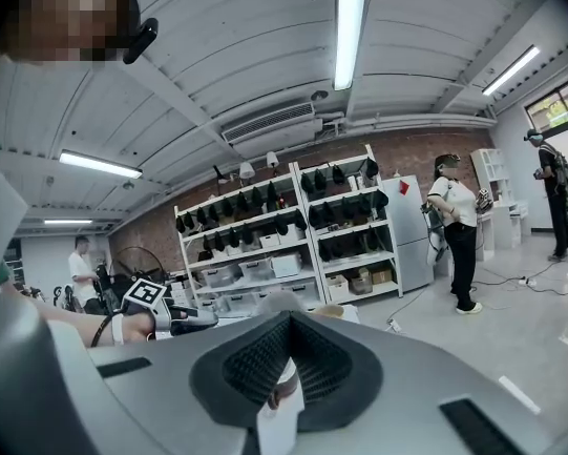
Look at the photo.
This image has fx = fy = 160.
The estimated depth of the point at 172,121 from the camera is 185.4 cm.
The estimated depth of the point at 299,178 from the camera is 211.1 cm.
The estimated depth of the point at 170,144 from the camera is 211.7 cm.
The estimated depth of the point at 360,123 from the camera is 223.8 cm.
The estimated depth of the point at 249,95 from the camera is 185.1 cm.
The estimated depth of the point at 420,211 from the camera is 182.9 cm.
